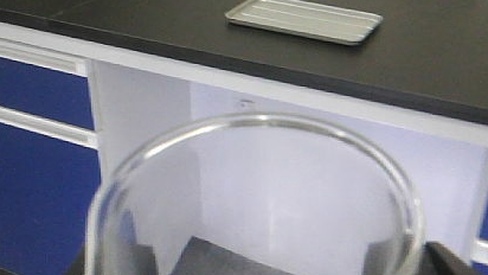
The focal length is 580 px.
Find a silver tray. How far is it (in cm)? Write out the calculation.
Pixel: (321, 21)
Edge pixels: (236, 6), (371, 31)
Span in pixels = sqrt((371 - 236)^2 + (31 - 6)^2) = 137 px
Actual span ≈ 24.4 cm
Depth = focal length * actual span / span in pixels = 580 * 24.4 / 137 = 103.3 cm
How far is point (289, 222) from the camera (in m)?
0.13
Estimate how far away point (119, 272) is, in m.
0.10
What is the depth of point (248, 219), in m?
0.13
